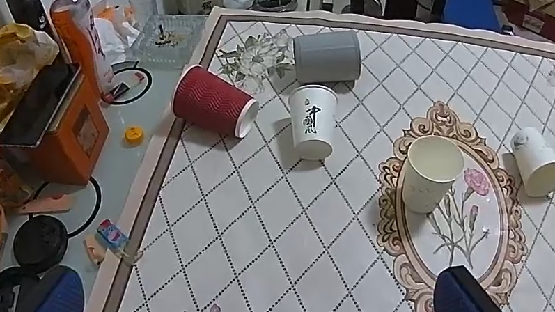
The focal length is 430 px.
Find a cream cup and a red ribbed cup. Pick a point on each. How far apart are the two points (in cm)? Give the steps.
Cream cup: at (431, 172), depth ~ 48.3 cm
Red ribbed cup: at (213, 102), depth ~ 61.0 cm
Offset in the image plane ~ 28.6 cm
Depth offset = 61.0 - 48.3 = 12.7 cm
Distance = sqrt(offset in the image plane**2 + depth offset**2) = sqrt(28.6**2 + 12.7**2) = 31.3 cm
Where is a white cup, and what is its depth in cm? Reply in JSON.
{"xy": [537, 160], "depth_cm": 50.7}
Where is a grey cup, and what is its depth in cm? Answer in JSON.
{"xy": [325, 57], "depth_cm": 66.2}
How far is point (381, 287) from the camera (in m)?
0.478
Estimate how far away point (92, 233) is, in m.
0.556
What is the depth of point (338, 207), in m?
0.556
